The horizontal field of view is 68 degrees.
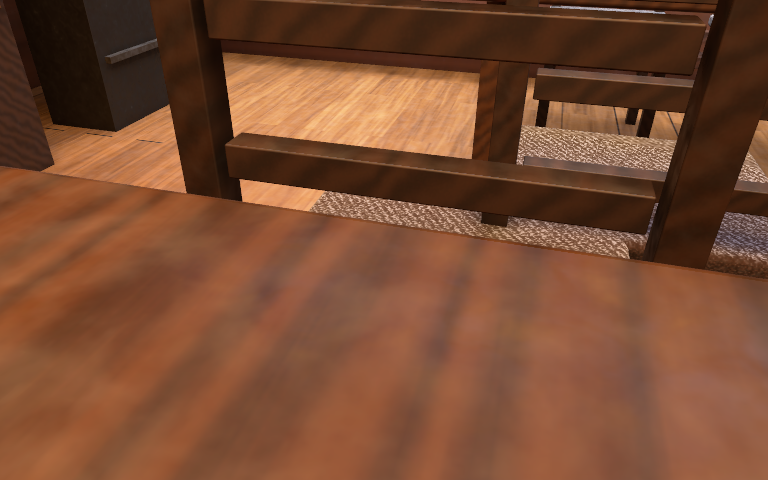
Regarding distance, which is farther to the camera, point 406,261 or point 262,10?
point 262,10

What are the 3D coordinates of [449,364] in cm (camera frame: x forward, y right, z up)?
(25.1, 2.9, -5.5)

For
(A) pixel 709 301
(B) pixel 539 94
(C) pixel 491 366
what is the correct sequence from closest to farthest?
(C) pixel 491 366 < (A) pixel 709 301 < (B) pixel 539 94

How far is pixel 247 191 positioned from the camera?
2.098 meters

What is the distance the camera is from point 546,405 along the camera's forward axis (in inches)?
9.12

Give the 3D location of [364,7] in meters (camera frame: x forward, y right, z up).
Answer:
(0.434, -0.015, 0.178)

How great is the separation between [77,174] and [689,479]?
2.417 metres

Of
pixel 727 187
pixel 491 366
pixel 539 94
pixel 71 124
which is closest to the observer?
pixel 491 366

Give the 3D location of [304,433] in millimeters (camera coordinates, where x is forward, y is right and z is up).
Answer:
(219, -31, -75)

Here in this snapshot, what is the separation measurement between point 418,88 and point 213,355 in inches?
122.64

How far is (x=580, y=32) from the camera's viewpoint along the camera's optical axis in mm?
402

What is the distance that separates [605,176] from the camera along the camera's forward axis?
479 mm

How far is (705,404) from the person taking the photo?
233 millimetres

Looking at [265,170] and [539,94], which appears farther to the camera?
[539,94]

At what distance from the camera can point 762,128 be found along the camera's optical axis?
8.911ft

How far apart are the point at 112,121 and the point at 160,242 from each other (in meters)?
2.550

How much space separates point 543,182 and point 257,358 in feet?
0.994

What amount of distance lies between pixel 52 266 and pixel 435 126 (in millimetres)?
2487

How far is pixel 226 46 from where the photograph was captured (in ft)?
12.694

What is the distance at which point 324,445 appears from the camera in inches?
8.42

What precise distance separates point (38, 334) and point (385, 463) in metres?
0.177

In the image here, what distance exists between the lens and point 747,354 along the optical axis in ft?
0.848

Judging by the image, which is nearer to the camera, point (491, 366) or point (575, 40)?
point (491, 366)
